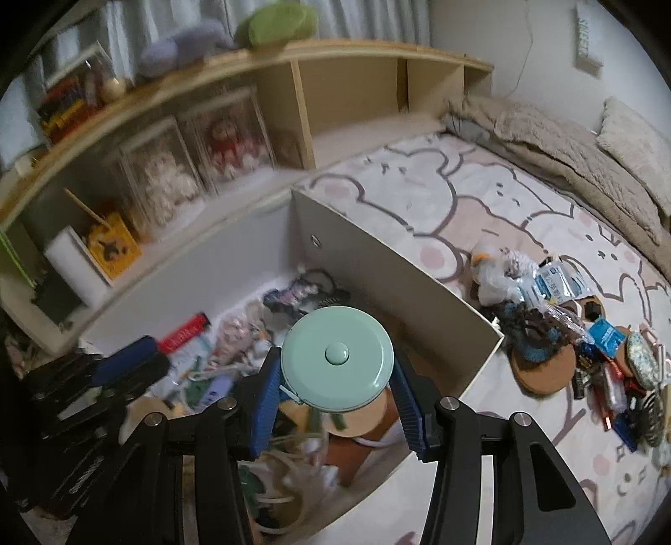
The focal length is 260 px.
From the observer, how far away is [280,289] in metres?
0.335

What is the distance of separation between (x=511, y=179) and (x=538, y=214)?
14.6 cm

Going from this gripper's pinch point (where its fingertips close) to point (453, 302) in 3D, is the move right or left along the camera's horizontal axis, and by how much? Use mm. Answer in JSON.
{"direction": "right", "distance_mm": 84}

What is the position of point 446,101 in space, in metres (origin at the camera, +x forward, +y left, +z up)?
(0.666, -0.378, 0.651)

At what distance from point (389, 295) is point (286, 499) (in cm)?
20.4

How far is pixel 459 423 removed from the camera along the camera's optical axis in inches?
2.58

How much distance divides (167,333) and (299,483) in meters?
0.229

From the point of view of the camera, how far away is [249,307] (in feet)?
1.029

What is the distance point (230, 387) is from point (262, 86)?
545mm

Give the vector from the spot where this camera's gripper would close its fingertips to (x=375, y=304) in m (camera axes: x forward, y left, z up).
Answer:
(0.148, -0.040, 0.020)

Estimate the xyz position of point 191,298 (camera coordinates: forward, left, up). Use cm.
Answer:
(26.7, 17.0, -1.1)

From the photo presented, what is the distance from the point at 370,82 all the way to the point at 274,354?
0.984 m

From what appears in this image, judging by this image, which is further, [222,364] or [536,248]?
[536,248]

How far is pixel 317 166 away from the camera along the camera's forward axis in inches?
20.42

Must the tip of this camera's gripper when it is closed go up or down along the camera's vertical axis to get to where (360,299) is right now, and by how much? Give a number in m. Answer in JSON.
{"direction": "up", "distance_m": 0.024}

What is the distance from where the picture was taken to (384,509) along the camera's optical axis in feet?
0.570

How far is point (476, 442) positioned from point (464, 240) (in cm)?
40.6

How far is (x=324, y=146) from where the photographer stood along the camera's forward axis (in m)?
0.604

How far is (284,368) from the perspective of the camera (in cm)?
10.3

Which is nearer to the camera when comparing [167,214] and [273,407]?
[273,407]

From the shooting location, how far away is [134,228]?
1.367 ft

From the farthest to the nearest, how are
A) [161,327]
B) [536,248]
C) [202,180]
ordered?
[202,180]
[536,248]
[161,327]

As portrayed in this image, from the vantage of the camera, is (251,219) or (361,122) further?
(361,122)

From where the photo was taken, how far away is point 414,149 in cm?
59.1

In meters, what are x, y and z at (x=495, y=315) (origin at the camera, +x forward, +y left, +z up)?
(0.279, -0.196, -0.033)

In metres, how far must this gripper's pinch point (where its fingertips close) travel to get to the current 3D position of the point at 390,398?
0.122

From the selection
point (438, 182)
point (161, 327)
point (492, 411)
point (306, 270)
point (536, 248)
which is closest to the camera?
point (492, 411)
